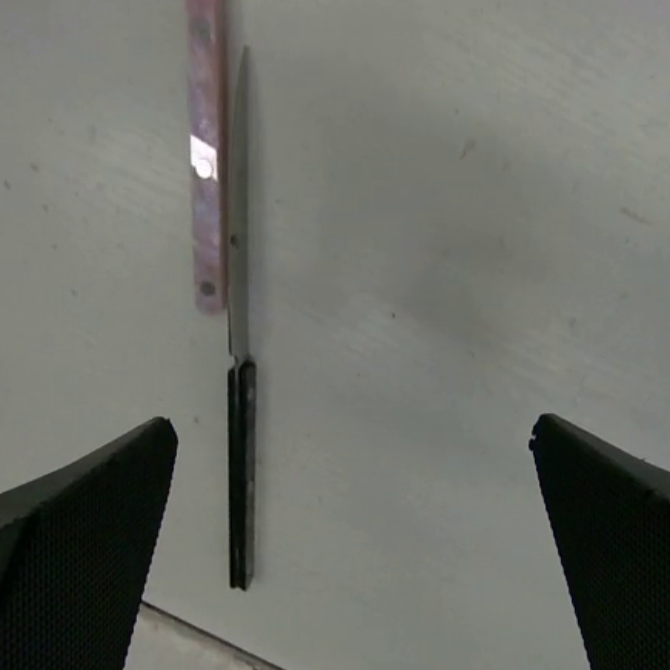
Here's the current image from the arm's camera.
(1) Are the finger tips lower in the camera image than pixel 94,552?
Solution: no
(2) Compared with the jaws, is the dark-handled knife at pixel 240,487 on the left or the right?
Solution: left
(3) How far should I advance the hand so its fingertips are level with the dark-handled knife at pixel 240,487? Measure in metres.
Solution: 0.040 m
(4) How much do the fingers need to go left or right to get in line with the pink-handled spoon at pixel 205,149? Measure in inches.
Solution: 2.2 in left
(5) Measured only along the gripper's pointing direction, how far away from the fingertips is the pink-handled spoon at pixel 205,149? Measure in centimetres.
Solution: 11.4 cm
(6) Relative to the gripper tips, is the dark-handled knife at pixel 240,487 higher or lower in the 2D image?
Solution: lower
